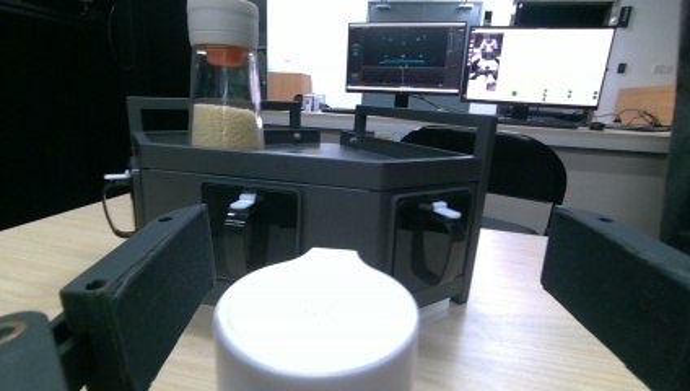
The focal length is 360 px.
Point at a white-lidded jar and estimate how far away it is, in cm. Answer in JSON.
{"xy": [227, 124], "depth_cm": 27.9}
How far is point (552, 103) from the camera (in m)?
1.644
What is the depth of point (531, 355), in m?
0.237
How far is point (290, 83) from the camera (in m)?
3.738
